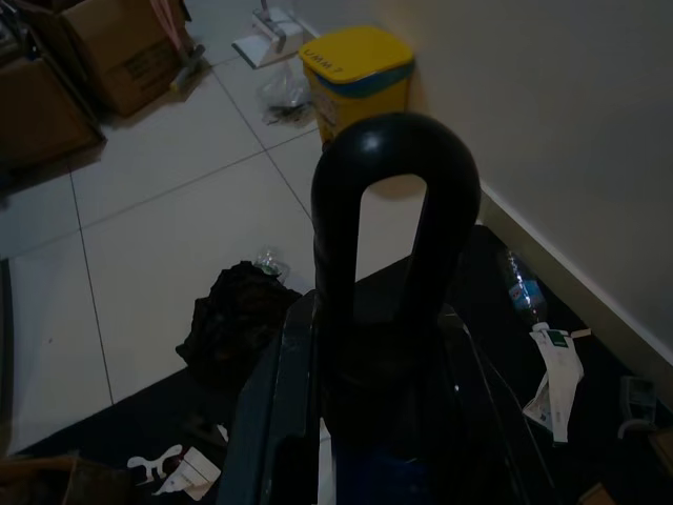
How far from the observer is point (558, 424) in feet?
2.014

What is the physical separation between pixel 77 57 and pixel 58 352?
0.770 m

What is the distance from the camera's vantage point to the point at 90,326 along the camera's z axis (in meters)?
0.858

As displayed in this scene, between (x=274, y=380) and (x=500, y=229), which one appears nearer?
(x=274, y=380)

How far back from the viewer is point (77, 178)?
1.119 metres

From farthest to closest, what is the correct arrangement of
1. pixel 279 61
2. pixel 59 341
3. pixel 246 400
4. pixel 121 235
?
pixel 279 61
pixel 121 235
pixel 59 341
pixel 246 400

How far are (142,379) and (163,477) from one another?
0.635 ft

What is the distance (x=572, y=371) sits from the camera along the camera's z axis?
65.0 cm

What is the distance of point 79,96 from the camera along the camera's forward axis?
3.668ft

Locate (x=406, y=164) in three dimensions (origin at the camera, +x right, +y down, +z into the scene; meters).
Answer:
(0.011, -0.014, 0.065)

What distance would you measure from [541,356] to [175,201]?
87.0cm

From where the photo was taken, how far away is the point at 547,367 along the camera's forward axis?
0.653m

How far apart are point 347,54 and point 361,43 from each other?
49 millimetres

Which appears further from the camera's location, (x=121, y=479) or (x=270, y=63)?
(x=270, y=63)

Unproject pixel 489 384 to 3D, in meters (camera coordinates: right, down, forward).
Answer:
(0.026, 0.022, 0.070)

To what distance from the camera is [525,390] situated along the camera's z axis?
26.95 inches

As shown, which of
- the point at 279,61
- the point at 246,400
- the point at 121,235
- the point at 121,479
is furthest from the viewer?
the point at 279,61

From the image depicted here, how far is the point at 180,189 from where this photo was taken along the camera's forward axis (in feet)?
3.462

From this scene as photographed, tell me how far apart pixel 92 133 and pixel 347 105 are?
2.509 ft

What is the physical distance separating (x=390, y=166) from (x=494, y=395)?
4.1cm

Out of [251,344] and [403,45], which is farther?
[403,45]

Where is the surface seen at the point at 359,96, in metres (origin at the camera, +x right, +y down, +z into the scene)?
(0.043, -0.323, 0.857)

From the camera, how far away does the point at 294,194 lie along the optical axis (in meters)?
1.012
